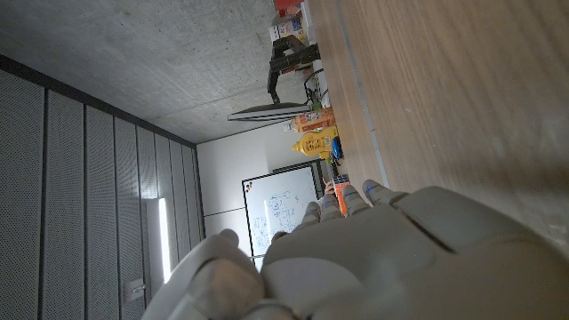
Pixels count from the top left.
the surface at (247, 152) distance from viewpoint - 243.0 cm
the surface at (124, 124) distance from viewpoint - 161.9 cm
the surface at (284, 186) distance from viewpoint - 201.8 cm
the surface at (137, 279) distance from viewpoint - 143.9 cm
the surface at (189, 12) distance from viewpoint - 100.0 cm
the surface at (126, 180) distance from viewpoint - 154.2 cm
